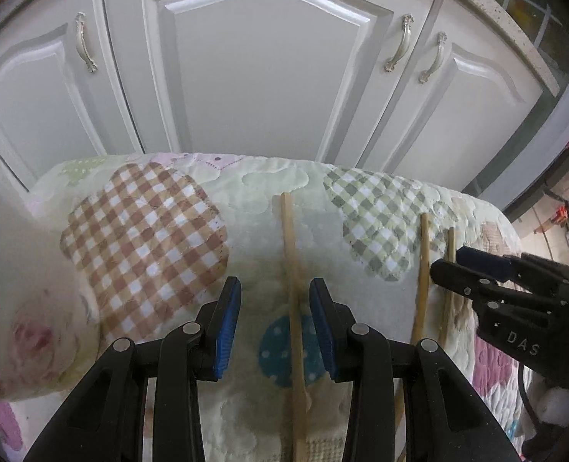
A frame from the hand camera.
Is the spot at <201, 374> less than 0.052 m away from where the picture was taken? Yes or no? no
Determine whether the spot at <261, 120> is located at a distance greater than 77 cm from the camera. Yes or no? no
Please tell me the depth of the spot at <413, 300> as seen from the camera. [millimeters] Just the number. 139
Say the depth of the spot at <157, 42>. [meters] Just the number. 0.204
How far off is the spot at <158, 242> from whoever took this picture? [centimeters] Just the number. 13.1
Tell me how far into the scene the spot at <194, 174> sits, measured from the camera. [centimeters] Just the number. 15.7
